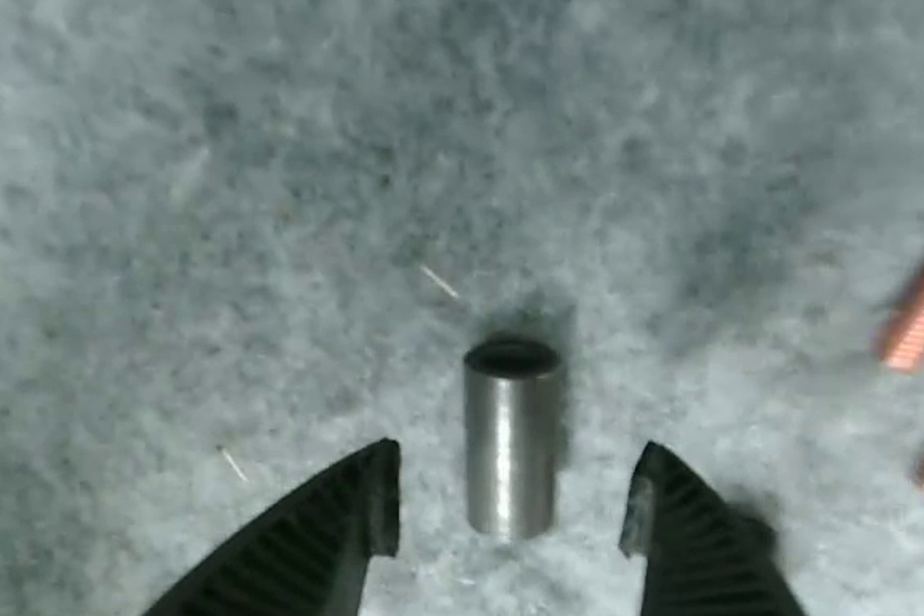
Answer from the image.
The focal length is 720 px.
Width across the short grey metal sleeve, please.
1.7 cm.

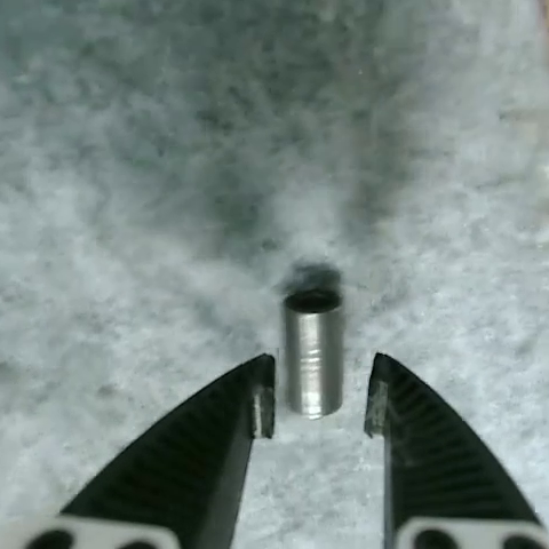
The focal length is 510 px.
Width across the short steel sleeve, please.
1.8 cm.

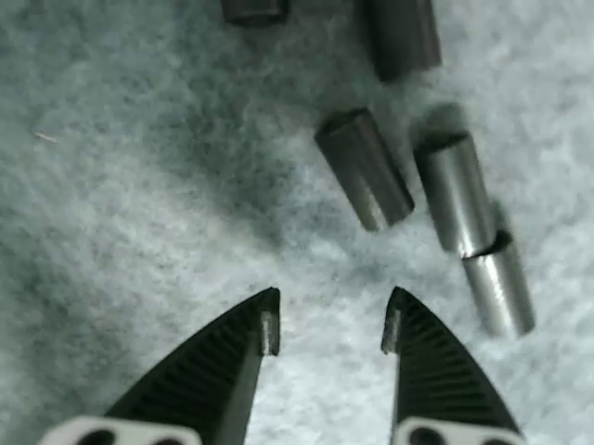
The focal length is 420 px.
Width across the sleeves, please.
1.7 cm.

